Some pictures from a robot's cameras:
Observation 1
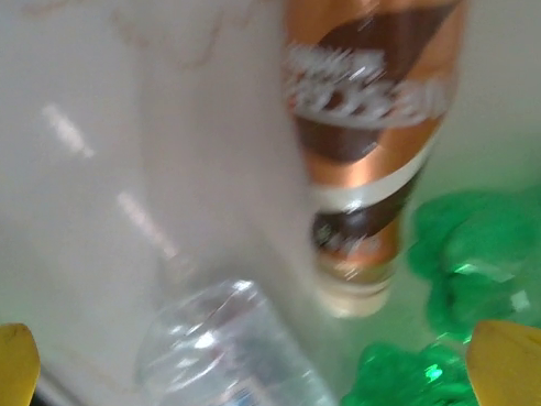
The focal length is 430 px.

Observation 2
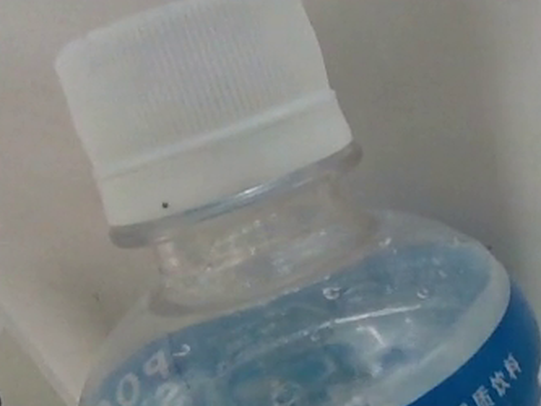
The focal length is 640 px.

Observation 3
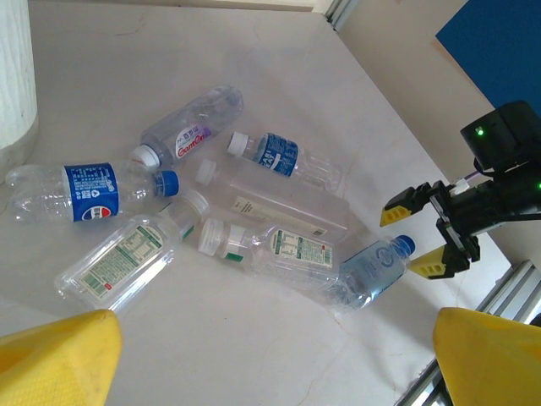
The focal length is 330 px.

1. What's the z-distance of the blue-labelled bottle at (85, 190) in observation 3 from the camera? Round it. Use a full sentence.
The range from the camera to the blue-labelled bottle at (85, 190) in observation 3 is 31 cm.
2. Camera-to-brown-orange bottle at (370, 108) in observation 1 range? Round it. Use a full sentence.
The distance between the lens and the brown-orange bottle at (370, 108) in observation 1 is 13 cm.
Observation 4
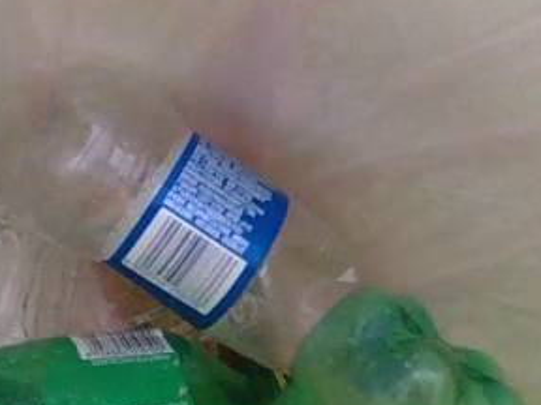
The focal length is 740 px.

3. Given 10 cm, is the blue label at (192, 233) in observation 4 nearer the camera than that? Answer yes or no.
no
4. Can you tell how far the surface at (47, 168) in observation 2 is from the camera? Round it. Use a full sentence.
In camera coordinates, the surface at (47, 168) in observation 2 has a depth of 12 cm.
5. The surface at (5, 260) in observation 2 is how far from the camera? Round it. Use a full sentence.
The z-distance from the camera to the surface at (5, 260) in observation 2 is 13 cm.
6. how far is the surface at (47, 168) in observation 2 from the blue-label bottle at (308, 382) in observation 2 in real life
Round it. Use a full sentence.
Measured point to point, the blue-label bottle at (308, 382) in observation 2 and the surface at (47, 168) in observation 2 are 7 cm apart.
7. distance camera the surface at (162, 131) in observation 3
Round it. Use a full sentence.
From where the picture was taken, the surface at (162, 131) in observation 3 is about 39 cm away.
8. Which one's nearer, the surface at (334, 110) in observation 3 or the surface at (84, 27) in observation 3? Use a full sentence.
Between the surface at (334, 110) in observation 3 and the surface at (84, 27) in observation 3, the one more in the foreground is the surface at (84, 27) in observation 3.
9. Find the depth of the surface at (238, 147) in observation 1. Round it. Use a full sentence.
Looking through the camera, the surface at (238, 147) in observation 1 is about 18 cm away.
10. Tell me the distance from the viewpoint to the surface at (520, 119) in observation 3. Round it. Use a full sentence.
The surface at (520, 119) in observation 3 sits 36 cm from the camera.
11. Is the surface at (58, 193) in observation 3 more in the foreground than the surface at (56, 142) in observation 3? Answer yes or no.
yes
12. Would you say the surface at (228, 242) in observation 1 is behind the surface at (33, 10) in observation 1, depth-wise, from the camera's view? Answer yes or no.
yes
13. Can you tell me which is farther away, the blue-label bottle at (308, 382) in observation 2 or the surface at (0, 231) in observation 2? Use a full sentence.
Measured from the camera, the farther of the blue-label bottle at (308, 382) in observation 2 and the surface at (0, 231) in observation 2 is the surface at (0, 231) in observation 2.
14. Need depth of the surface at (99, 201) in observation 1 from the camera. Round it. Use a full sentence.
The surface at (99, 201) in observation 1 lies at roughly 19 cm from the camera.
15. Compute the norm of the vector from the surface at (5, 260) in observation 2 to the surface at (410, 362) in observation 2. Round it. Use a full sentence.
The estimated distance from the surface at (410, 362) in observation 2 to the surface at (5, 260) in observation 2 is 9 cm.
